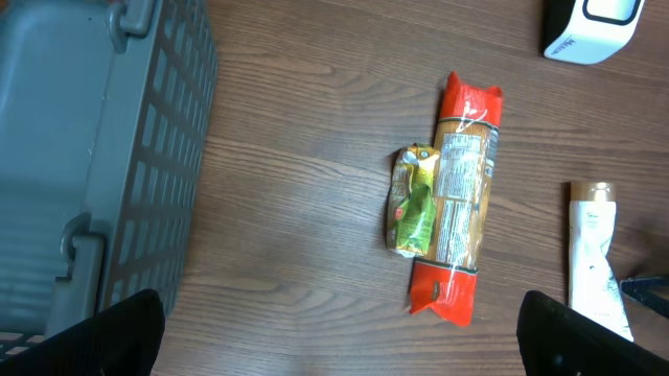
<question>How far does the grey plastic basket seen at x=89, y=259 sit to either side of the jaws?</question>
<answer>11.1 cm to the left</answer>
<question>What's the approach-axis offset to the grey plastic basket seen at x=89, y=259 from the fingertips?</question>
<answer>5.2 cm</answer>
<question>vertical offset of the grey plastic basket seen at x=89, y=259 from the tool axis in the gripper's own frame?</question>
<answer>2.3 cm down</answer>
